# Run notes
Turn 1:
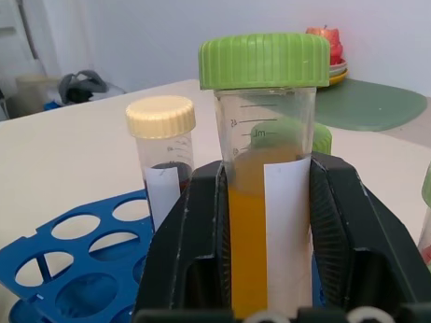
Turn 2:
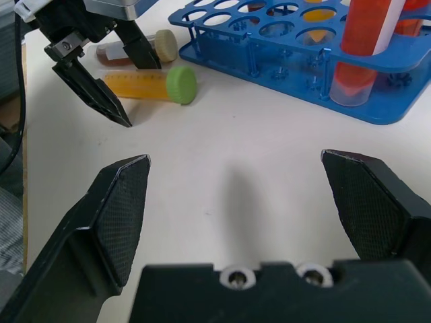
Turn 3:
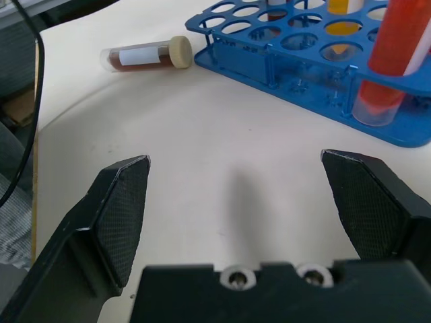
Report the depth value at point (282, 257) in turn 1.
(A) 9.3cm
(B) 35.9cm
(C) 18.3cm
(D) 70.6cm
A
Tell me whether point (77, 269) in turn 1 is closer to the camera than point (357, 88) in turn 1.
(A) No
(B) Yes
B
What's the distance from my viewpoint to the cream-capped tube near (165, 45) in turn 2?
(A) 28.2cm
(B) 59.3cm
A
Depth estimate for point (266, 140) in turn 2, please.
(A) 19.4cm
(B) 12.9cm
A
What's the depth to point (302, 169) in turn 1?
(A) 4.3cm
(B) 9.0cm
B
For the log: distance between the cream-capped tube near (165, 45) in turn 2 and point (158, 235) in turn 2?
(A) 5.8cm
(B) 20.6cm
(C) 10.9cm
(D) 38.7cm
B
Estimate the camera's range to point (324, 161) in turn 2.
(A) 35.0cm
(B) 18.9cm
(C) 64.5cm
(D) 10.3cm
D
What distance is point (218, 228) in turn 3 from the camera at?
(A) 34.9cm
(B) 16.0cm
B
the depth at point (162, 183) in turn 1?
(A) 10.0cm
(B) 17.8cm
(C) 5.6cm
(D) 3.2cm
B
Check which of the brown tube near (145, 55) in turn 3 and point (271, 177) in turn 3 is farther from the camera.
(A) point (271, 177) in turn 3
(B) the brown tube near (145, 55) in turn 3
B
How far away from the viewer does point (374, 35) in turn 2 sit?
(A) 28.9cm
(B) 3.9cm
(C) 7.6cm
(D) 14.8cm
D
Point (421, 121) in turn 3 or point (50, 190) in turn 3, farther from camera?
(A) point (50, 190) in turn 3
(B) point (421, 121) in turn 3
A
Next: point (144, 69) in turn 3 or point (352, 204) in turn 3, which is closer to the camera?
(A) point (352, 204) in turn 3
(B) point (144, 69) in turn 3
A
